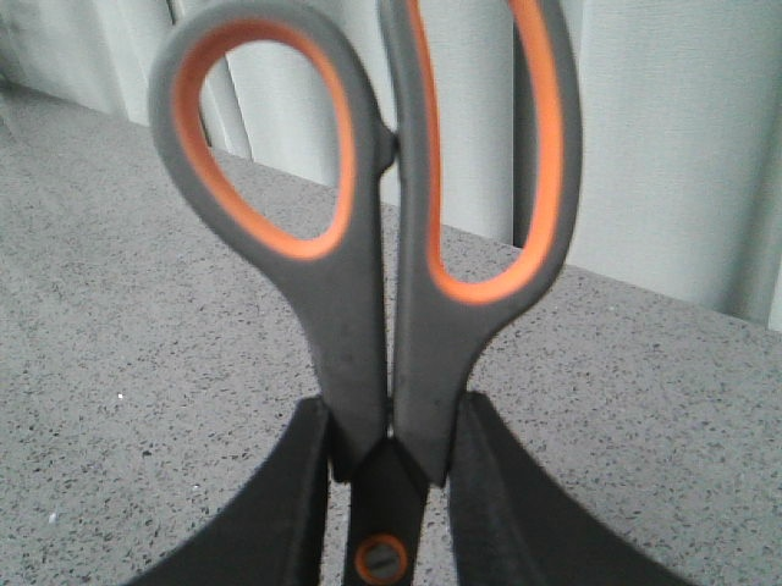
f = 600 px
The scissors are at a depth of 103 millimeters.
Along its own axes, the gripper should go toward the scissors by 1 millimeter to the right and 10 millimeters up.
